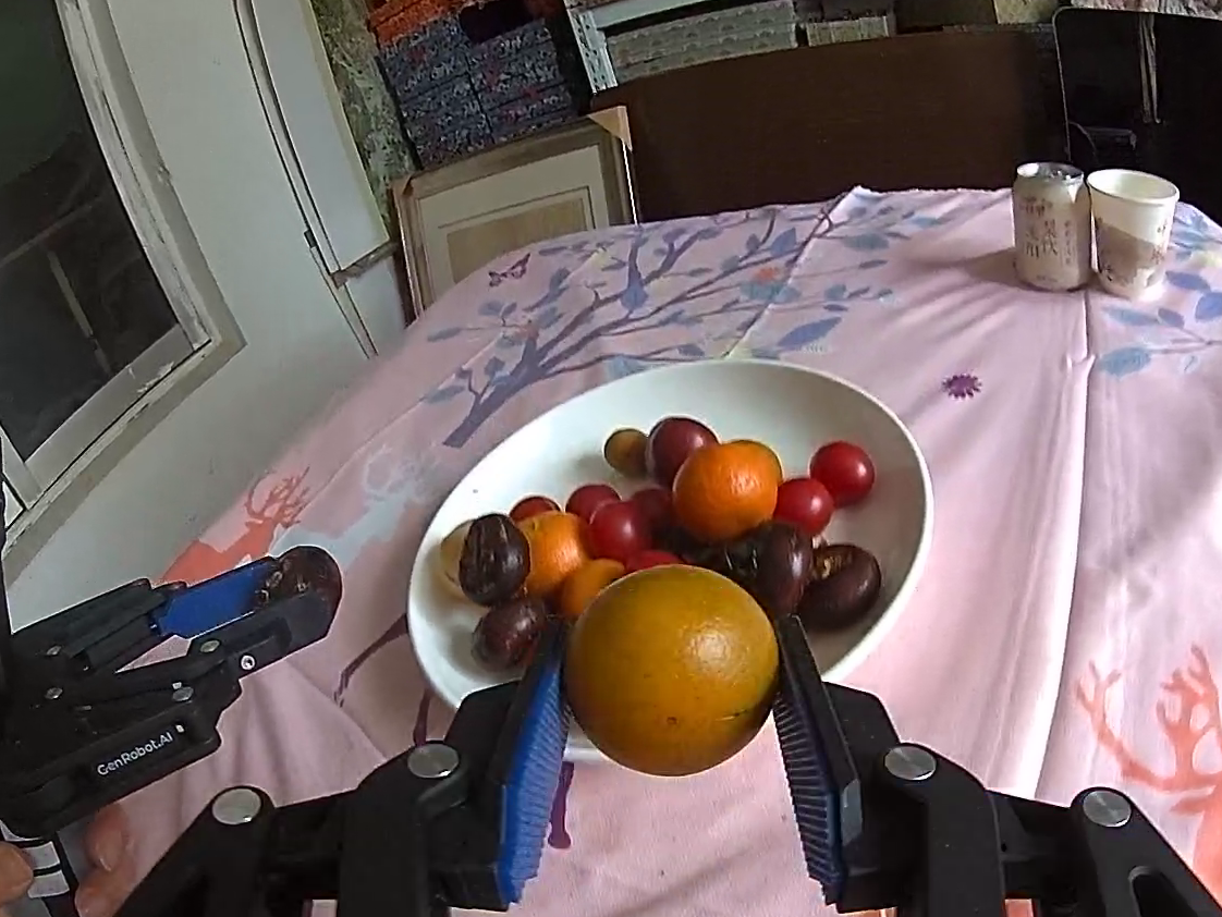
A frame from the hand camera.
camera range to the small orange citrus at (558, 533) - 30.6 centimeters
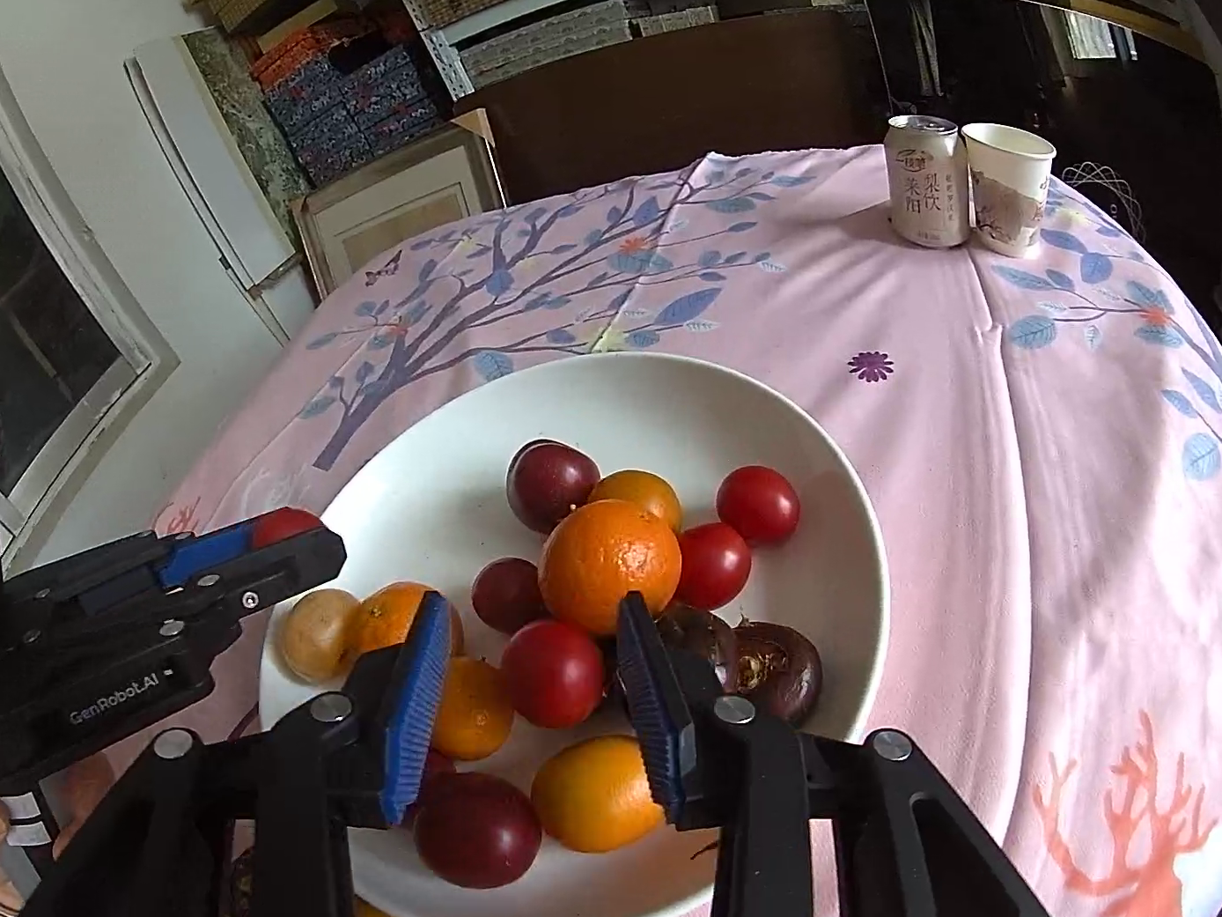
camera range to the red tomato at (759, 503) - 18.1 centimeters
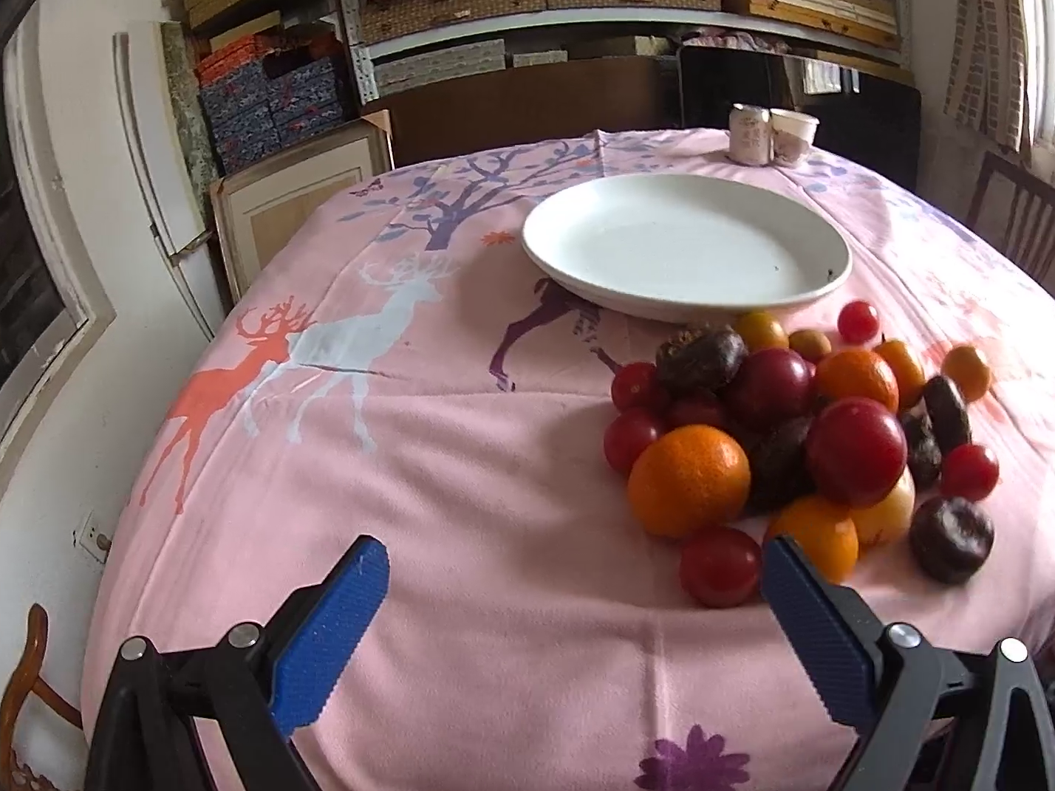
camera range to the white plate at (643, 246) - 35.7 centimeters
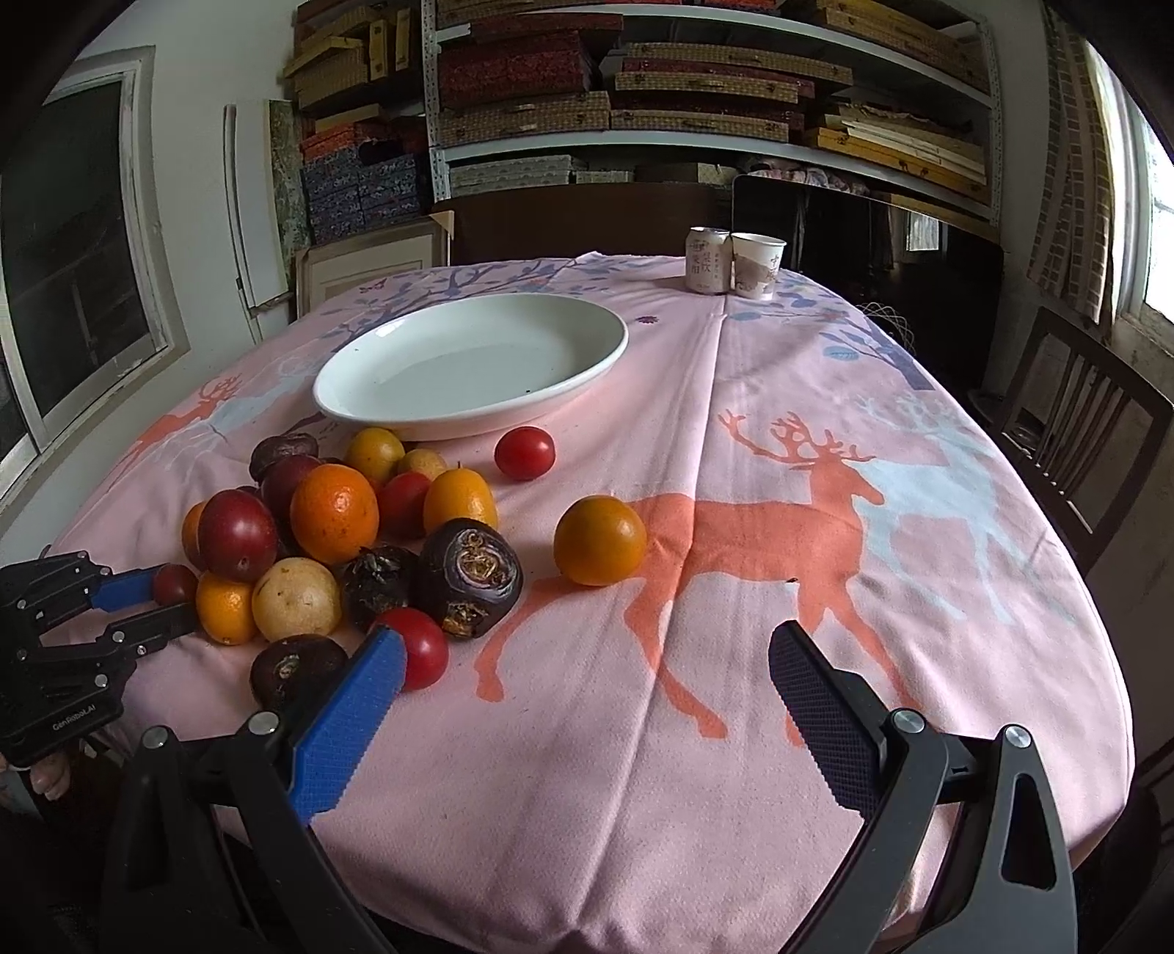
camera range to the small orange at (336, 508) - 17.0 centimeters
